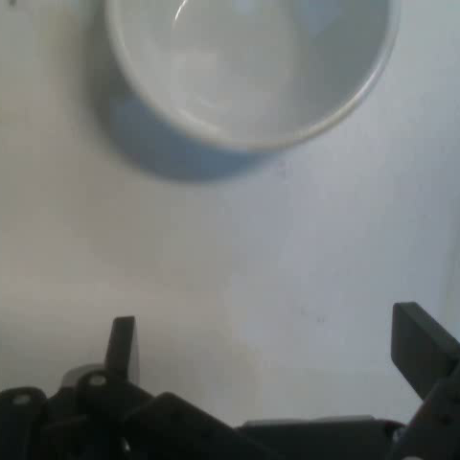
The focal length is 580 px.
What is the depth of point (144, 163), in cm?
34.2
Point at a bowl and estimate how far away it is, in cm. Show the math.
Pixel: (249, 76)
Edges: (125, 75), (379, 75)
Apparent span = 379 - 125 = 254 px
Real span ≈ 13.4 cm
Distance = focal length · real span / apparent span = 580 · 13.4 / 254 = 30.6 cm
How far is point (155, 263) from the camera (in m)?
0.34
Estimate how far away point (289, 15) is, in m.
0.34
